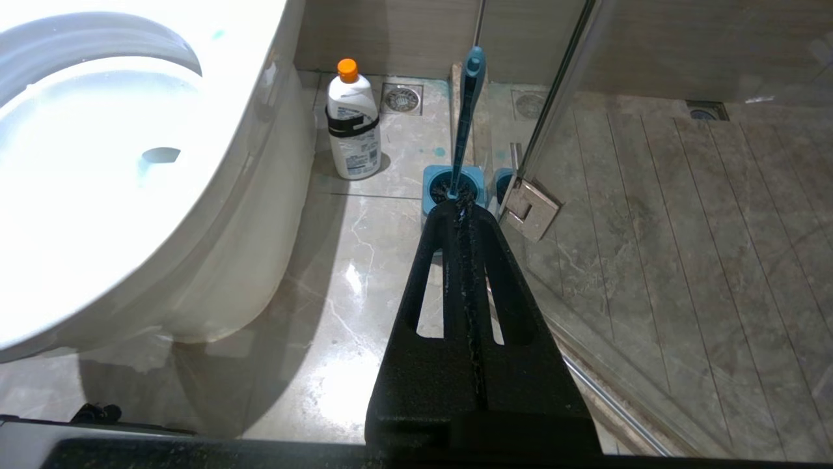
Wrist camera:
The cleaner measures 8.8 cm across.
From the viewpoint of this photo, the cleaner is 70.3 cm away.
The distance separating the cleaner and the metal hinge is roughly 35.9 cm.
